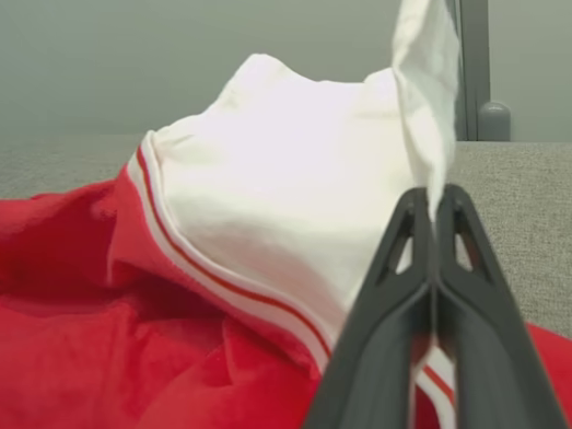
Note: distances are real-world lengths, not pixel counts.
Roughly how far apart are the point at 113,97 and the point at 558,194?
62.5 centimetres

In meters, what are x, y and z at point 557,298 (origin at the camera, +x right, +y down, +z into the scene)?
(0.109, 0.035, 0.205)

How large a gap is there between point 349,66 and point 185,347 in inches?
17.56

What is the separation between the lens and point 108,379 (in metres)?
0.233

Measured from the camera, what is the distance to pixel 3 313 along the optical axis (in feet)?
0.944

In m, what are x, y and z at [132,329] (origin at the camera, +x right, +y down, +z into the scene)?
(-0.062, 0.047, 0.252)

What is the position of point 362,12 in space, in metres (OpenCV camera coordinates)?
(0.080, -0.217, 0.560)

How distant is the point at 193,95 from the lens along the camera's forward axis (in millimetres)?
706

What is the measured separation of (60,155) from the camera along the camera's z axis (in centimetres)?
41.9

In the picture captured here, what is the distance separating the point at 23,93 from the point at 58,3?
0.160 m

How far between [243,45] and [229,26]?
0.084ft

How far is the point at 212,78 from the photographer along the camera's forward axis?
2.234 ft

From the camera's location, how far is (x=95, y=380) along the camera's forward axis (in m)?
0.238

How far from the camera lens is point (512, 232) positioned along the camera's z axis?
24.3 cm

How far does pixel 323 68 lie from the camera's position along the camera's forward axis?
622 mm

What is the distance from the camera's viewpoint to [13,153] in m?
0.438

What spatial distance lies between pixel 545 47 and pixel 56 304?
483 mm
